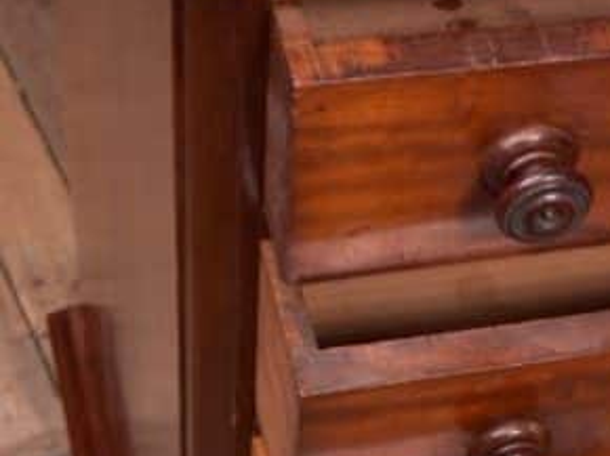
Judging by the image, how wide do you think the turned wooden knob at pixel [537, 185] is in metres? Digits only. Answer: 0.05
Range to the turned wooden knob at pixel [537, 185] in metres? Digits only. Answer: 1.28
